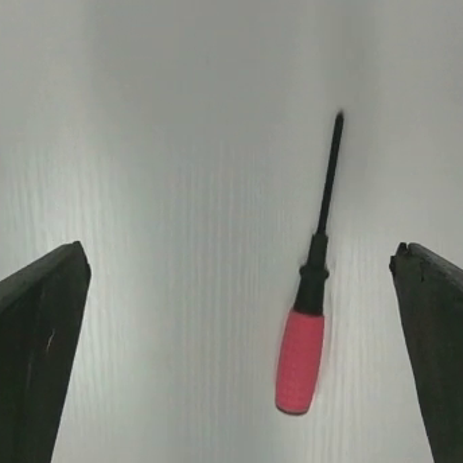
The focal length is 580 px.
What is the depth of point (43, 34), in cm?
33.2
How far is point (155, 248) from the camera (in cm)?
33.9
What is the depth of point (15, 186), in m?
0.340
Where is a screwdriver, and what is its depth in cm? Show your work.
Pixel: (302, 342)
Edge pixels: (290, 413), (341, 111)
Size in the image = sqrt((341 - 290)^2 + (413 - 111)^2) = 306 px
Real size ≈ 17.1 cm
Distance = focal length * real size / size in the image = 580 * 17.1 / 306 = 32.4 cm
